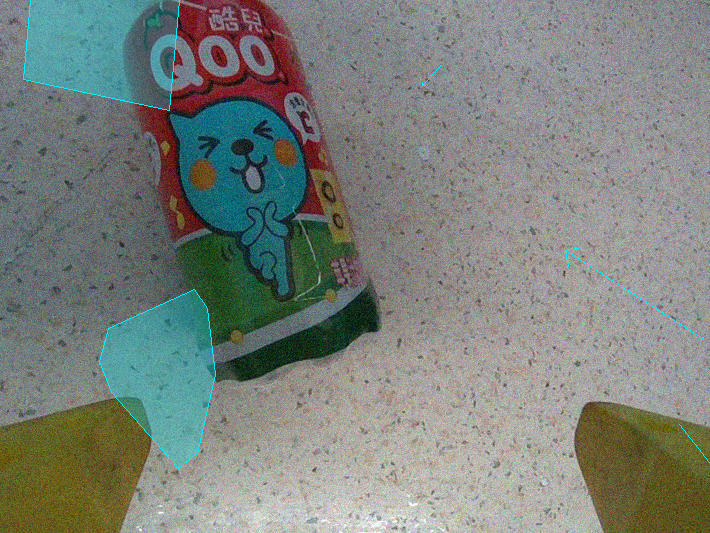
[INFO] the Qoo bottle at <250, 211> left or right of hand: Left
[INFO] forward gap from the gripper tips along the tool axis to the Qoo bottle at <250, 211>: 5.1cm
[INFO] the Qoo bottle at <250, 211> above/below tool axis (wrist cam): Up by 3.0cm
